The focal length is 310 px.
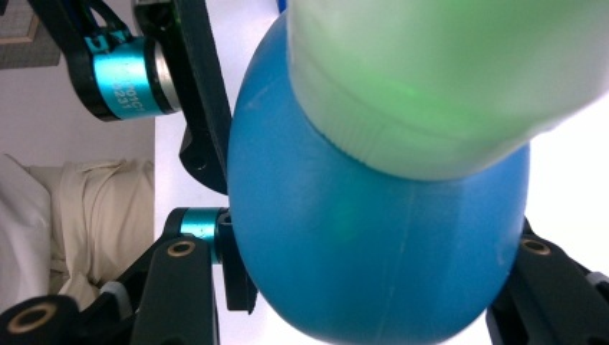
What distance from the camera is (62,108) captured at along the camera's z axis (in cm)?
89.3

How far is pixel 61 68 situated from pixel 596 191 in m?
1.25

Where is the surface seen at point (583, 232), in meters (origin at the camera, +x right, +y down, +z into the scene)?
(0.238, 0.051, 0.264)

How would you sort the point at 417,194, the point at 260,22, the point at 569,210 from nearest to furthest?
1. the point at 417,194
2. the point at 569,210
3. the point at 260,22

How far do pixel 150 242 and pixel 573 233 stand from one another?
44.3 centimetres

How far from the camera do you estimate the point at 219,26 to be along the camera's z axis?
13.69 inches

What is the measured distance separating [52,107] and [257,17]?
864 mm

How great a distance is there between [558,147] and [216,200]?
322 mm

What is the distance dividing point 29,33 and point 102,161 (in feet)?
2.99

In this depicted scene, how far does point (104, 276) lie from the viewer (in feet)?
1.32

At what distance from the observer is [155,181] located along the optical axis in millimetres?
280

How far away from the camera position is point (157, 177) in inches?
11.08

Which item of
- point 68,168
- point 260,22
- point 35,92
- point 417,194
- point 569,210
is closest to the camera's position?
point 417,194

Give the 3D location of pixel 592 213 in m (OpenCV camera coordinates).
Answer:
(0.251, 0.036, 0.270)

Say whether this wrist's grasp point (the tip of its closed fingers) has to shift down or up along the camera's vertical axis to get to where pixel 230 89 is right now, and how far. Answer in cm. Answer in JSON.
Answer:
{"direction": "up", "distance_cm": 9.0}

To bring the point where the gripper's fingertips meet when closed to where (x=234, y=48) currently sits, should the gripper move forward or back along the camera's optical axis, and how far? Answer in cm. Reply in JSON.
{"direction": "forward", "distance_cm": 22.4}

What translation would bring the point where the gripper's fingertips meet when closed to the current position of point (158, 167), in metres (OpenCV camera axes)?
(-0.142, -0.011, 0.173)

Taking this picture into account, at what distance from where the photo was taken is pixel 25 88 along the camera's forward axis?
91.5cm

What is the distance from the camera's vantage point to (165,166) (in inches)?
11.26

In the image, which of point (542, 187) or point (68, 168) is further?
point (68, 168)

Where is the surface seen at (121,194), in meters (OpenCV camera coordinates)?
(-0.225, 0.028, 0.382)

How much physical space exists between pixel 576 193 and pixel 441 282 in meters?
0.31

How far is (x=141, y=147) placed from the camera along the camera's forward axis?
839 millimetres

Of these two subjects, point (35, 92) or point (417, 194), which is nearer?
point (417, 194)

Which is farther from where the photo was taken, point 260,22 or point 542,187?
point 260,22

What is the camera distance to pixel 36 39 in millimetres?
982

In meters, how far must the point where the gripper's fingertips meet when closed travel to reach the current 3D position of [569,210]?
0.28
